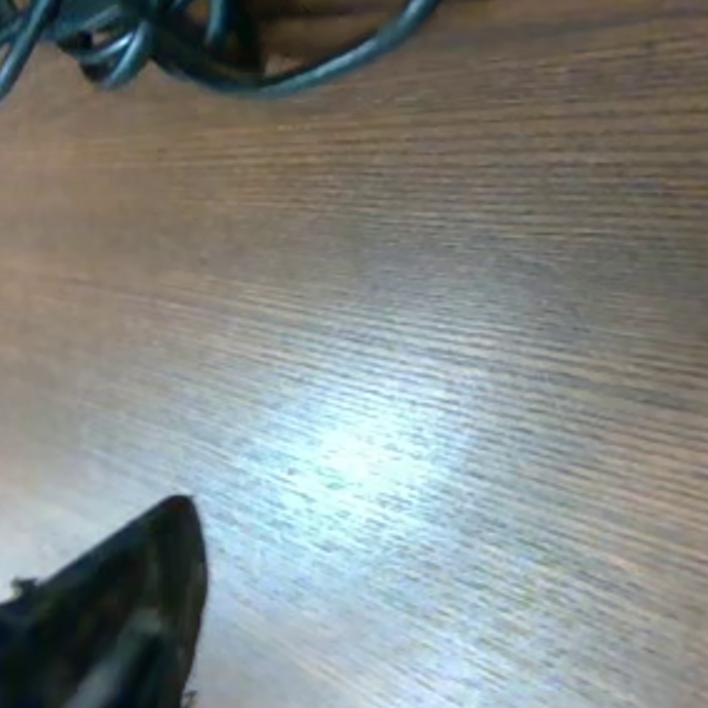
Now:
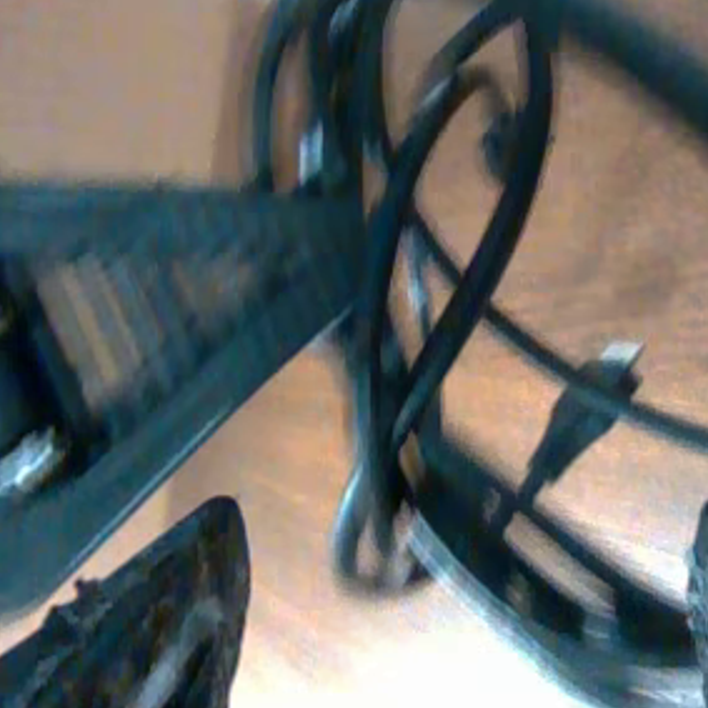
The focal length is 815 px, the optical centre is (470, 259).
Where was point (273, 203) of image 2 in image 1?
moved
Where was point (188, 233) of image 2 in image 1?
moved
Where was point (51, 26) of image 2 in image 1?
out of view
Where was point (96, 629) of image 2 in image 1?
on the gripper
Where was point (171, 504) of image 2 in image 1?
out of view
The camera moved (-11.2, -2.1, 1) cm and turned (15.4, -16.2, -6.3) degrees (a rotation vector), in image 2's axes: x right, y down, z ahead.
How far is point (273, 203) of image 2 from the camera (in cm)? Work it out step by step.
Match in image 1: it moved, so can't triangulate
Estimated depth ≈ 13.2 cm
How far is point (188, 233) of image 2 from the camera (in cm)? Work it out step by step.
Match in image 1: it moved, so can't triangulate
Estimated depth ≈ 12.5 cm
